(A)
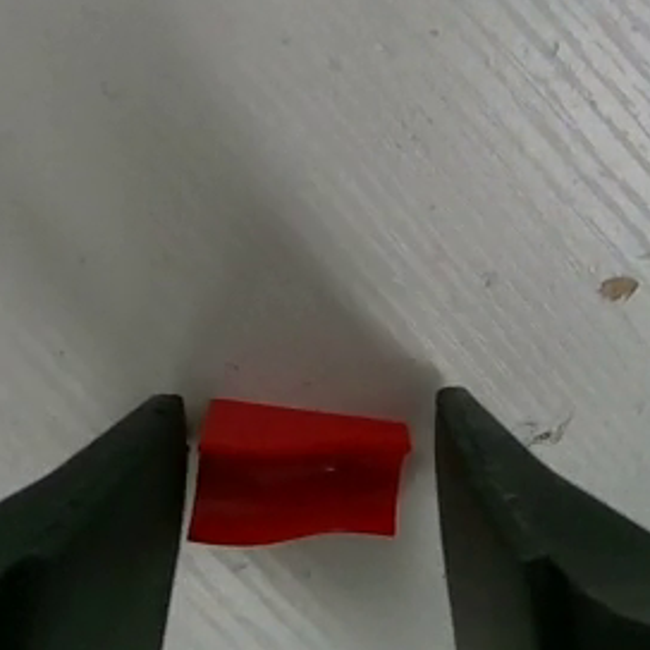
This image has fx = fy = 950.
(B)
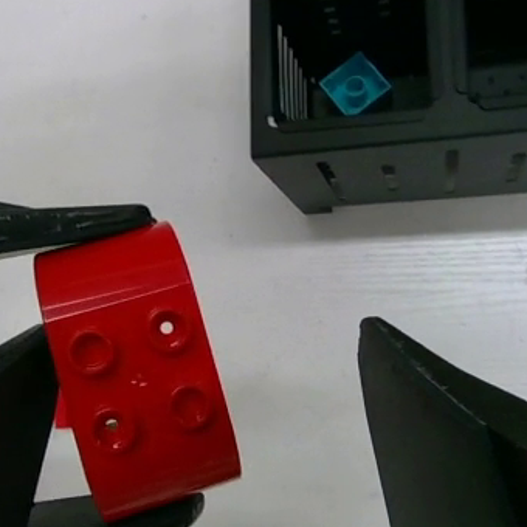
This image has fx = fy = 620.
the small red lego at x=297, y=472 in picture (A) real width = 2.0 cm
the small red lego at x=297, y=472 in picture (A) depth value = 14.6 cm
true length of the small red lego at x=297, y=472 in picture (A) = 3.2 cm
